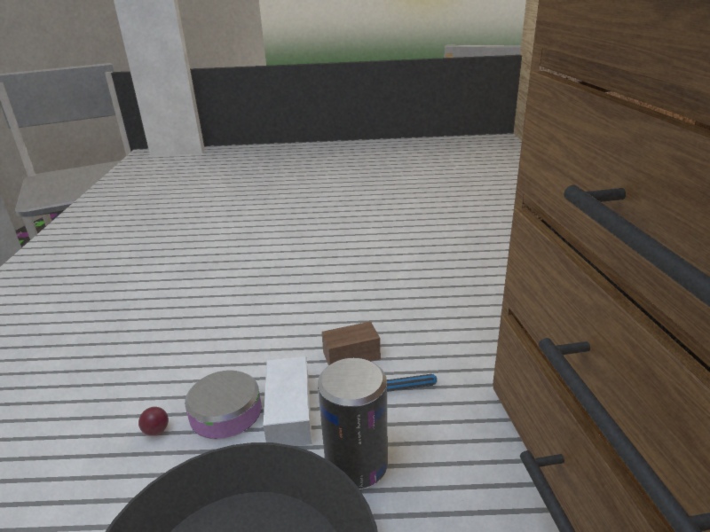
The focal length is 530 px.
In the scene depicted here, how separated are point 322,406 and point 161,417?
0.712 ft

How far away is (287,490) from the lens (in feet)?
1.74

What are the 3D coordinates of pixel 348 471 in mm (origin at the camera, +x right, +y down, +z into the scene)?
(-7, 202, 521)

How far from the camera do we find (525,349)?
52.6 centimetres

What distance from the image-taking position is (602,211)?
0.32m

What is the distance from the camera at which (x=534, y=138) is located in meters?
0.46

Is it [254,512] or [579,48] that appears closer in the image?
[579,48]

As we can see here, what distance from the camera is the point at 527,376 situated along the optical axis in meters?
0.53

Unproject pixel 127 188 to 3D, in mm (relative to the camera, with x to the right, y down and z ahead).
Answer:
(-565, -193, 1316)

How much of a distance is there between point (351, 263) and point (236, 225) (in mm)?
297

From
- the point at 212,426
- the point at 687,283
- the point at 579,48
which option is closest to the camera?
the point at 687,283

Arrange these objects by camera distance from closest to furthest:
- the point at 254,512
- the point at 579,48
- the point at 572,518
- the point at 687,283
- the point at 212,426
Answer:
the point at 687,283 < the point at 579,48 < the point at 572,518 < the point at 254,512 < the point at 212,426

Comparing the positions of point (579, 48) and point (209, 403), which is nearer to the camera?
point (579, 48)

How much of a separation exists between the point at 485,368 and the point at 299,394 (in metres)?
0.25

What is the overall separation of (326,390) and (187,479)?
0.548ft

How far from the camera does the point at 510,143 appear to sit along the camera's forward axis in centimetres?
151.7

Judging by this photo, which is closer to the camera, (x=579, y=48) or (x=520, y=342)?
(x=579, y=48)

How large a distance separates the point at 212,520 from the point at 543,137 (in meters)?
0.46

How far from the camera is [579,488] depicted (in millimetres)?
448

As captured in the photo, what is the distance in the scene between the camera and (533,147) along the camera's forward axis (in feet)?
1.52

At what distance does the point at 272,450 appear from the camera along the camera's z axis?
0.53m

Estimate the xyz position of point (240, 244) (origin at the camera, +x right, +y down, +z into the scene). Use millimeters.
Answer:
(-222, -42, 1026)

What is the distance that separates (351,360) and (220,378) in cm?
20.0
